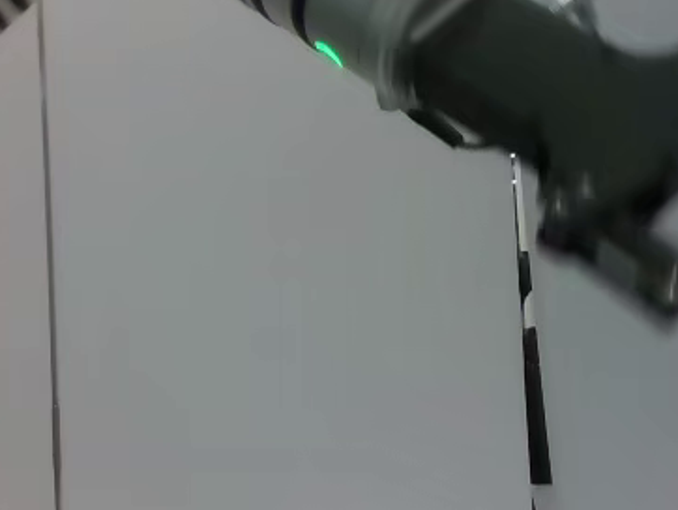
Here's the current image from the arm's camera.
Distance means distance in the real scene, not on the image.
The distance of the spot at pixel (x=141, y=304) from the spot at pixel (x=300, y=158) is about 18.6 centimeters.
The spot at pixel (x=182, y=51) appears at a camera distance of 92.3 centimeters.
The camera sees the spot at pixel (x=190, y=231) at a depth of 91.0 centimeters.
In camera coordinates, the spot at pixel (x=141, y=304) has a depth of 88.6 centimeters.
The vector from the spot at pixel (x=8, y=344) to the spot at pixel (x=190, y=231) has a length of 16.4 centimeters.
